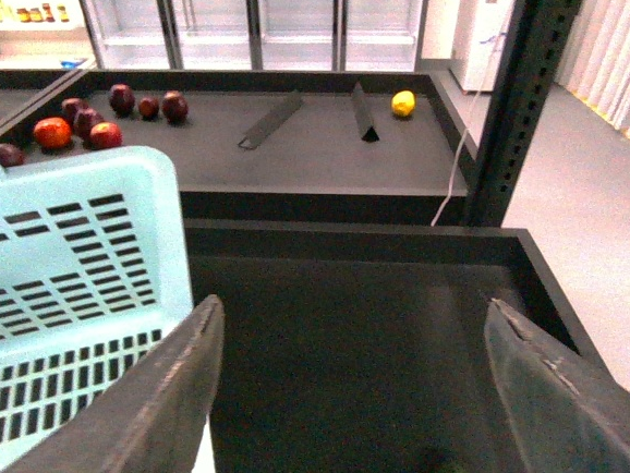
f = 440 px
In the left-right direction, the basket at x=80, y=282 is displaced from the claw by 21.8 cm left.
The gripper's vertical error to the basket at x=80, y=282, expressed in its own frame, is 17.0 cm down.
